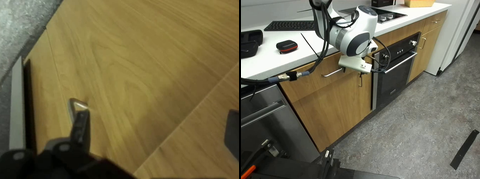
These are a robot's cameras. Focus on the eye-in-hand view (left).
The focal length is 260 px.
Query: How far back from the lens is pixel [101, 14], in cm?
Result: Its depth is about 46.1 cm.
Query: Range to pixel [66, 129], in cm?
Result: The camera is 38.2 cm from pixel [66, 129].
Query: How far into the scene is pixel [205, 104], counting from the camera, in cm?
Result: Estimated at 22.4 cm.
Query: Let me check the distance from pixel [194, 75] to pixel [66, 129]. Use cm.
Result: That's roughly 21.3 cm.
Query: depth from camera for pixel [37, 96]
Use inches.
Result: Depth: 20.7 in.
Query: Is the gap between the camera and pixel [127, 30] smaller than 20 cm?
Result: No.
